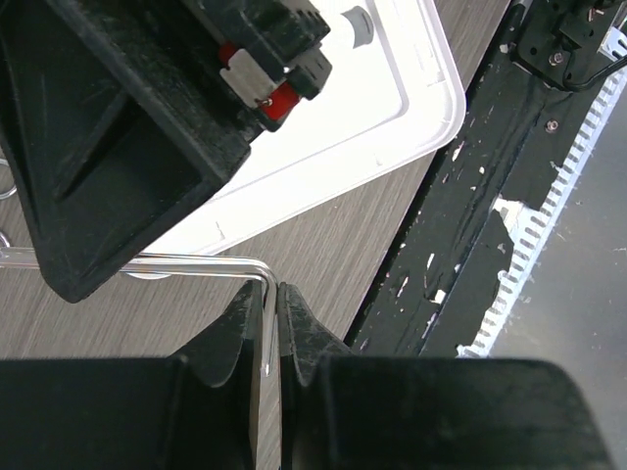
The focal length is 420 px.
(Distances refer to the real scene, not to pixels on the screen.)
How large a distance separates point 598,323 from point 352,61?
0.343 m

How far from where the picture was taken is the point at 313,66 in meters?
0.094

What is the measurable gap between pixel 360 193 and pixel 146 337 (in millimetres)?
201

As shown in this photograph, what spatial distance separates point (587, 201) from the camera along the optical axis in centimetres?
40.9

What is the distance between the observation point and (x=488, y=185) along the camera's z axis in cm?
37.7

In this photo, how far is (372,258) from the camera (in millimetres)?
357

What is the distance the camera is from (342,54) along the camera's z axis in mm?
324

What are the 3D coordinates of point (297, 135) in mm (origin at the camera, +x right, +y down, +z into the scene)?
(-13, -75, 322)

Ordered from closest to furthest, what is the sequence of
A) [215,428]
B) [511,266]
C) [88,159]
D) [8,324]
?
[215,428] → [88,159] → [8,324] → [511,266]

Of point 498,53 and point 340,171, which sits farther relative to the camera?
point 498,53

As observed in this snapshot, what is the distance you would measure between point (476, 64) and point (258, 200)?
0.707 feet

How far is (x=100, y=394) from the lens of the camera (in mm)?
31

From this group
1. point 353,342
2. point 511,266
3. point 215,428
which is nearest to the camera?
point 215,428

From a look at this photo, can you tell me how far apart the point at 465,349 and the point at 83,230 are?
0.359 metres

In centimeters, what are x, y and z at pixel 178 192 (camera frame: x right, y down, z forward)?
(-3.1, -1.0, 9.5)

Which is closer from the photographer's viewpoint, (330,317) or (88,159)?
(88,159)

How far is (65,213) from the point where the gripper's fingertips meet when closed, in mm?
69

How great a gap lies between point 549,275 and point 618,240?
0.080 meters

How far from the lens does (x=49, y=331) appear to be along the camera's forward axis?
0.953 ft

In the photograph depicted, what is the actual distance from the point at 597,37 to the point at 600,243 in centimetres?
18.1

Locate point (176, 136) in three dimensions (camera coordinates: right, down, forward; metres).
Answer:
(-0.025, -0.018, 0.076)

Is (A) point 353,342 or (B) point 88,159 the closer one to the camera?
(B) point 88,159

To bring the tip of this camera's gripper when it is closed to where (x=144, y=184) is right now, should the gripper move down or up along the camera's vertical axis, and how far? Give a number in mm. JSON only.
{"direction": "up", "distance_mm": 31}

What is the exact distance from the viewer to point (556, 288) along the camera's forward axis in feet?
1.351

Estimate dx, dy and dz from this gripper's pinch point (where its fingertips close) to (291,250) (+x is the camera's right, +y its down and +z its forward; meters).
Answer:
(-0.001, -0.007, 0.188)

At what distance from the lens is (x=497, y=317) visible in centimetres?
39.6

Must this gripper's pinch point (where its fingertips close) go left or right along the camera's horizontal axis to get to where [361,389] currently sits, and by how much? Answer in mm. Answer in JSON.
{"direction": "right", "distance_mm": 21}
